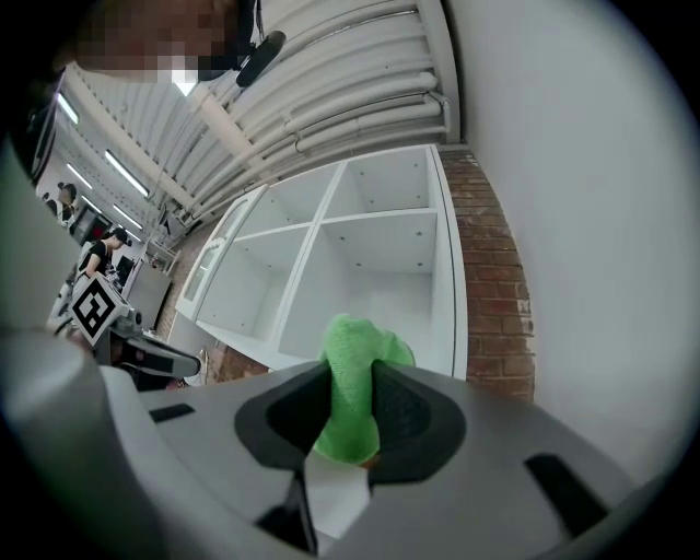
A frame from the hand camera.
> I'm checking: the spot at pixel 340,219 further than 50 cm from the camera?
no
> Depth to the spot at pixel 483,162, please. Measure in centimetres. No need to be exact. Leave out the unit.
64
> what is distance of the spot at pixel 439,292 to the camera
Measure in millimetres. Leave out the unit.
288
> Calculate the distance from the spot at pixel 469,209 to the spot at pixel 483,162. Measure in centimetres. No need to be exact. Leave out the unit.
39
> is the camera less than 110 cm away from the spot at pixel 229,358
yes
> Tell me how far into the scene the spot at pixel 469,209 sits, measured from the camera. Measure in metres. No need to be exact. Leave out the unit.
0.60
